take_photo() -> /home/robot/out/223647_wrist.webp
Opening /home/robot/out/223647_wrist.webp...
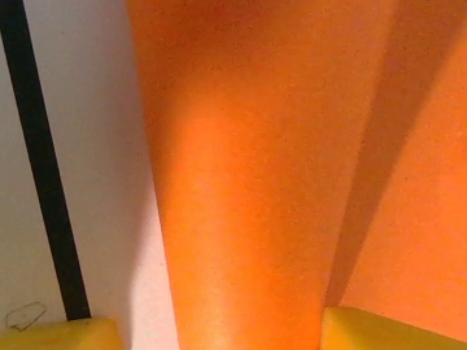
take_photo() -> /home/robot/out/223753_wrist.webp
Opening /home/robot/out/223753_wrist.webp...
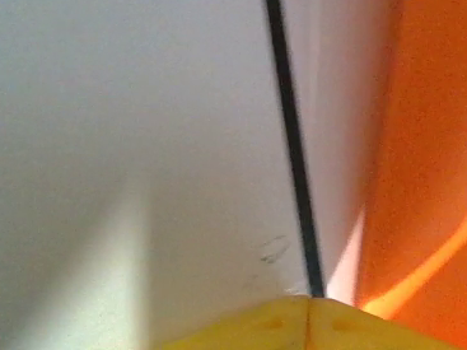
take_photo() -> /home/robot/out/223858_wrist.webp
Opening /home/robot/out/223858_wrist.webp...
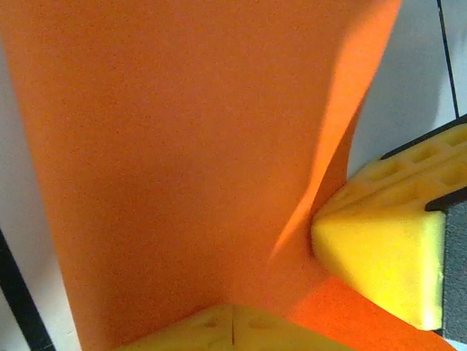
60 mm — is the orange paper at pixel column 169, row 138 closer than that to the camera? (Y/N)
N
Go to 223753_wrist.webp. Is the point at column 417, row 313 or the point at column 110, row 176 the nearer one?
the point at column 110, row 176
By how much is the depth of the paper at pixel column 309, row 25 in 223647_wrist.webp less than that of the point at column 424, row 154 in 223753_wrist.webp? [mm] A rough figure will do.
23 mm
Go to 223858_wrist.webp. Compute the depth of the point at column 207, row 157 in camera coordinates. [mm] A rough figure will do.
88 mm
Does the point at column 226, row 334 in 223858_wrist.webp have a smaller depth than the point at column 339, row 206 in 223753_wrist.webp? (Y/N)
Y
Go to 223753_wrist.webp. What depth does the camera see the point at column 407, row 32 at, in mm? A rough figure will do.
104 mm
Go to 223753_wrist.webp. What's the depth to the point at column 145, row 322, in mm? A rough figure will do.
84 mm
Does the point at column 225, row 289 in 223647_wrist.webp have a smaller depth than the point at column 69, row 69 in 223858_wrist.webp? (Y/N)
N
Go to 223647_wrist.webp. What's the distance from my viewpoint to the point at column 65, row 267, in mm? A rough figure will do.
83 mm
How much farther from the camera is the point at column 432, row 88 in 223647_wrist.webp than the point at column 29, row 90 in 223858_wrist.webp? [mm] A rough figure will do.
40 mm
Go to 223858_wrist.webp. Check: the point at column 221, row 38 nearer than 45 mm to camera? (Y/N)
N
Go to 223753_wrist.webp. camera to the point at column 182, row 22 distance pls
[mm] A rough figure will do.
81 mm
